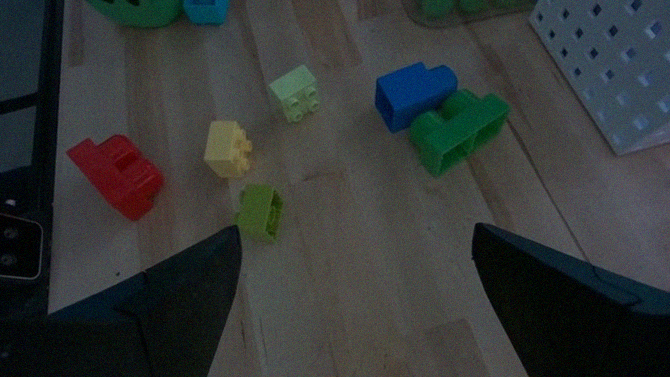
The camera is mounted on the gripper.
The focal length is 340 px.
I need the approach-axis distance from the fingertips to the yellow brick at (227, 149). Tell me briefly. The yellow brick at (227, 149): 13.7cm.
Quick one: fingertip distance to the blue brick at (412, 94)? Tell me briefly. About 16.7cm.
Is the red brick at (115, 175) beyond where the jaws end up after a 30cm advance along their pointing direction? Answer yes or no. No
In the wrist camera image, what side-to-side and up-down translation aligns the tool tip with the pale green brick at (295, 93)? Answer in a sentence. Go 3.9cm to the left and 3.1cm up.
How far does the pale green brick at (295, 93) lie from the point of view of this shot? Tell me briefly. About 25.4cm.
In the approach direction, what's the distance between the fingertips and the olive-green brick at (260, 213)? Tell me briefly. 10.4cm forward.
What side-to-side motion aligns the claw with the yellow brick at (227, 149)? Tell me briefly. 8.5cm to the left, approximately.
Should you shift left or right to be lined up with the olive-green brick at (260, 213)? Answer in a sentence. That's left.
